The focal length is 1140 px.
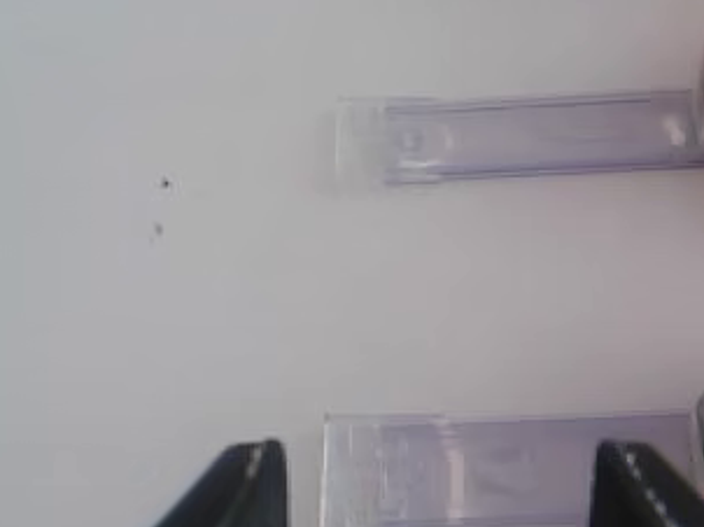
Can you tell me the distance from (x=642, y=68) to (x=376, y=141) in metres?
0.10

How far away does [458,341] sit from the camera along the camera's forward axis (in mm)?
357

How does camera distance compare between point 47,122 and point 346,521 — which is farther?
point 47,122

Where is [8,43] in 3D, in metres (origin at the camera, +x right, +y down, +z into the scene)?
(-0.135, -0.087, 0.460)

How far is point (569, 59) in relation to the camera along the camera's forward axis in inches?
16.41

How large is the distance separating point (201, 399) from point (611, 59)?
0.19 m

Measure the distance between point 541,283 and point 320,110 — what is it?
11.0 centimetres

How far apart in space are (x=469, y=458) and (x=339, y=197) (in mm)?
107

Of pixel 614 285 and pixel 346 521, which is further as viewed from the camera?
pixel 614 285

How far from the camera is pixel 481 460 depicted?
1.097 ft

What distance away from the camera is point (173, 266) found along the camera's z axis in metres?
0.39

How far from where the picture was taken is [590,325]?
0.35 metres

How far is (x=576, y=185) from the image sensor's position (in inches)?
15.15

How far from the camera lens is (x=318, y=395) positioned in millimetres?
353

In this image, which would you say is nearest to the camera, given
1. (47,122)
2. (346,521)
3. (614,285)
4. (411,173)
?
(346,521)

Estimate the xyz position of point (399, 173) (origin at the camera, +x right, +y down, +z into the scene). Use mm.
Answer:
(17, -31, 397)

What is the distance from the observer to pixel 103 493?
1.134ft

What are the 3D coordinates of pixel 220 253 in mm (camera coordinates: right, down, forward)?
(-44, -4, 389)

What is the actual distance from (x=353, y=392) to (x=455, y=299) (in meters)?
0.04

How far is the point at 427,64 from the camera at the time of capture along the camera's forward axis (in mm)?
425

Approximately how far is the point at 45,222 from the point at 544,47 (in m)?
0.19

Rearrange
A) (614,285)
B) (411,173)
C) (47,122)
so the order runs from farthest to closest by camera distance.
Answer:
1. (47,122)
2. (411,173)
3. (614,285)

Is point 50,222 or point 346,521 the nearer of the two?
point 346,521
